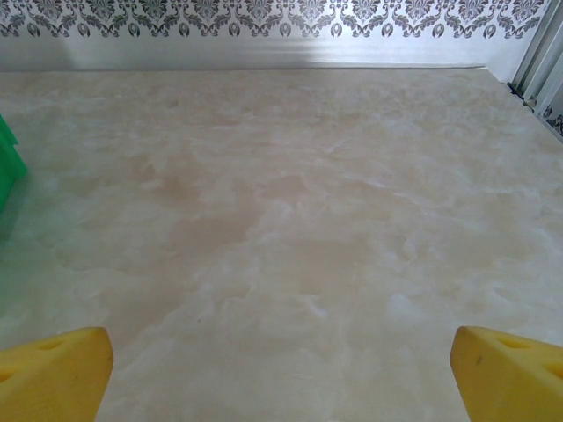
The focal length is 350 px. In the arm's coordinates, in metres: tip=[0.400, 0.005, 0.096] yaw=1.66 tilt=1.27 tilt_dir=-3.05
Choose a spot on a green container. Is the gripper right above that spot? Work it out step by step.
Green container: at (12, 167)
Spot straight below the gripper: below the picture
Gap right in the picture ~ -0.214 m
Gap up in the picture ~ 0.182 m
Picture right, in the arm's axes = (cos(yaw), sin(yaw)) = (cos(1.66), sin(1.66)) = (-0.089, 0.996)
Picture up, in the arm's axes = (-sin(yaw), cos(yaw)) = (-0.996, -0.089)
Move = gap right * picture right + gap up * picture up = -0.214 * (-0.089, 0.996) + 0.182 * (-0.996, -0.089) = (-0.162, -0.229) m
New position = tip + move = (0.400, 0.005) + (-0.162, -0.229) = (0.238, -0.224) m
Length of the move = sqrt((-0.162)**2 + (-0.229)**2) = 0.281 m
Lined up (within 0.02 m)? 0.281 >= 0.02, so no
